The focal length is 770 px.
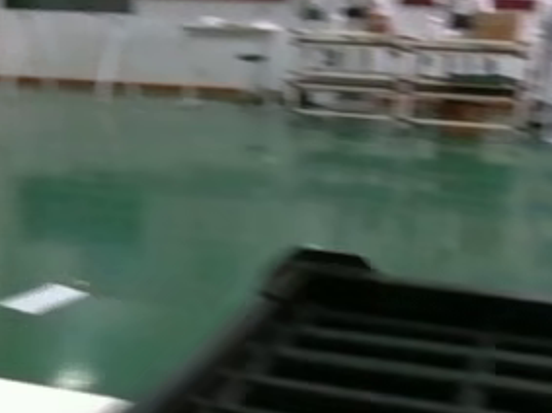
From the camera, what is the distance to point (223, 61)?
22.983 feet

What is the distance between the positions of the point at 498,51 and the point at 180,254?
3458 mm

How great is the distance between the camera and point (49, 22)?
23.848ft

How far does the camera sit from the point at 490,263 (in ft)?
10.659

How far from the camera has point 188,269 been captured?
317.8cm

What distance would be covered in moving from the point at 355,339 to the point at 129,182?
4.122m

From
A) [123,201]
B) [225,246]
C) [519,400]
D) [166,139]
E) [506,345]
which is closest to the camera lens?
[519,400]

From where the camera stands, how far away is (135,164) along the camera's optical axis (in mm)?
4982

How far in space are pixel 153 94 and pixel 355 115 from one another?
1.969 m

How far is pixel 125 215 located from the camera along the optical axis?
3944mm

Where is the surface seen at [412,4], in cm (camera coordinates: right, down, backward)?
(116.1, -170.2, -643.9)

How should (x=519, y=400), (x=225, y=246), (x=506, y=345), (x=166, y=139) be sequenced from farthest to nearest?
(x=166, y=139)
(x=225, y=246)
(x=506, y=345)
(x=519, y=400)

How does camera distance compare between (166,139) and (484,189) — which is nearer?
(484,189)

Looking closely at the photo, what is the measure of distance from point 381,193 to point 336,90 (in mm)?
2255

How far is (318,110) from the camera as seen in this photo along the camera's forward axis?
6.591 metres

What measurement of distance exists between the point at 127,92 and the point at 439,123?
9.714 feet

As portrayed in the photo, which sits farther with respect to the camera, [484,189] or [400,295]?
[484,189]

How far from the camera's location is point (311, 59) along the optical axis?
658.5 centimetres

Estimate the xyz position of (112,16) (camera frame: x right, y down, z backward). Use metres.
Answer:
(-1.416, -1.669, -7.046)

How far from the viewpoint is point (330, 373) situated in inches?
19.32

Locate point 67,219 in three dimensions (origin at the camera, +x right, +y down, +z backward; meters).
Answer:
(-0.998, 0.066, -3.867)

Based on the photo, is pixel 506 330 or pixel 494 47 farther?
pixel 494 47

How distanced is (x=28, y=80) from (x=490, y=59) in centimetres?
431.3
